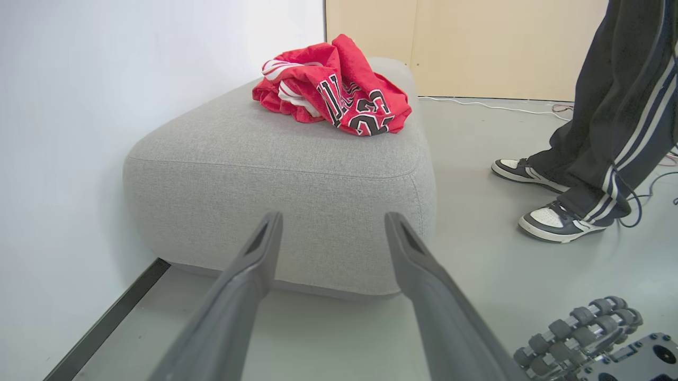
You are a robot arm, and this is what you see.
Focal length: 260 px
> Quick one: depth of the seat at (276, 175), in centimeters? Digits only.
36.4
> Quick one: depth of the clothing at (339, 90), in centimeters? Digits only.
38.3
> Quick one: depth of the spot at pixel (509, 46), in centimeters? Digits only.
152.4
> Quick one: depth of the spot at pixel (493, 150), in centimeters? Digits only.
112.1
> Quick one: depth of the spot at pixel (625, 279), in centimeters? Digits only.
56.1
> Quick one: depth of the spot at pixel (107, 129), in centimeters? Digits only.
44.5
